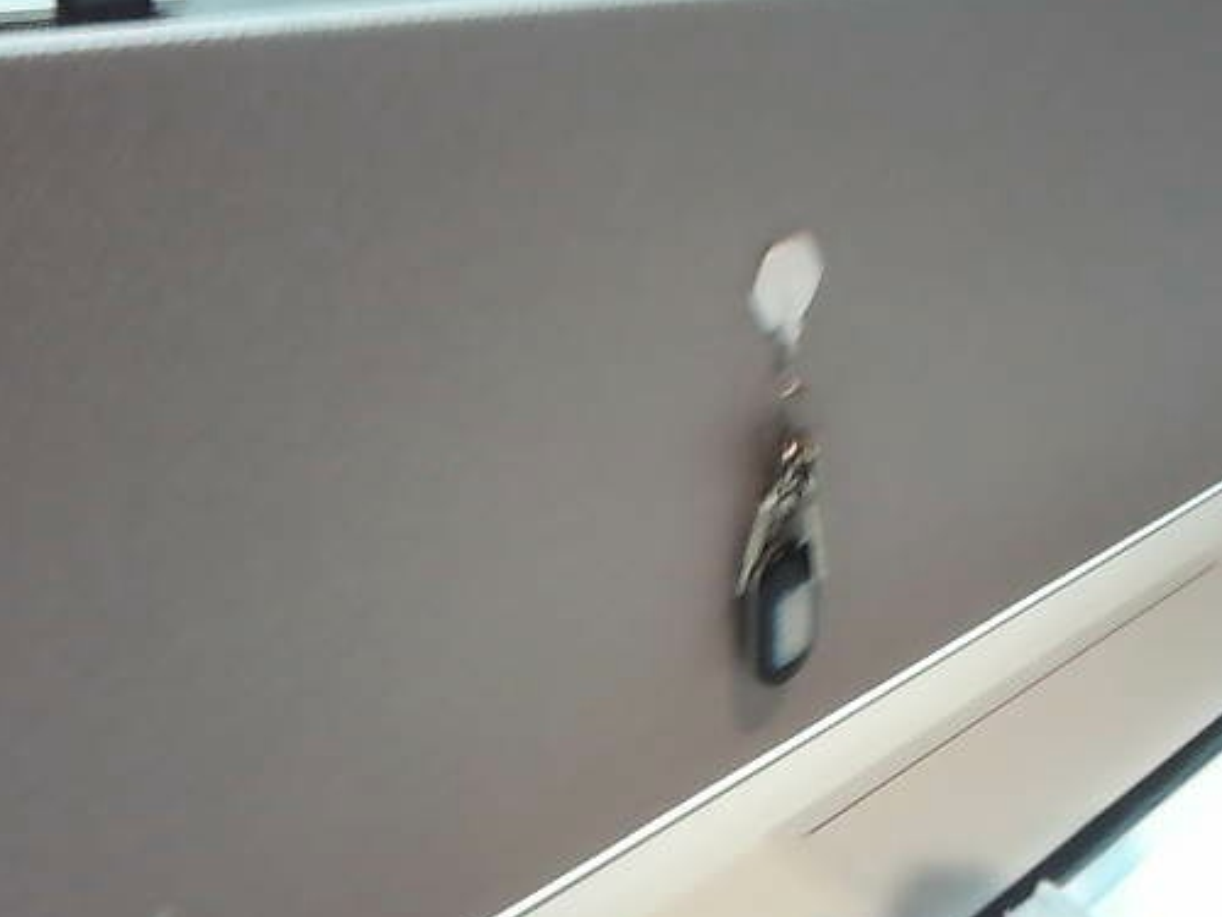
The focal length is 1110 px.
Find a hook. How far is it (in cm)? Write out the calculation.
Pixel: (788, 277)
Edges: (766, 333), (806, 233)
Apparent size = √((806 − 766)² + (333 − 233)²) = 108 px
True size ≈ 3.6 cm
Distance from the camera = focal length × true size ÷ apparent size = 1110 × 3.6 ÷ 108 = 37.0 cm
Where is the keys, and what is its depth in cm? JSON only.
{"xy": [778, 590], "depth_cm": 45.8}
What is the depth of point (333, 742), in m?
0.35
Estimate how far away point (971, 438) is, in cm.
51.5
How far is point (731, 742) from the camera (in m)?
0.50
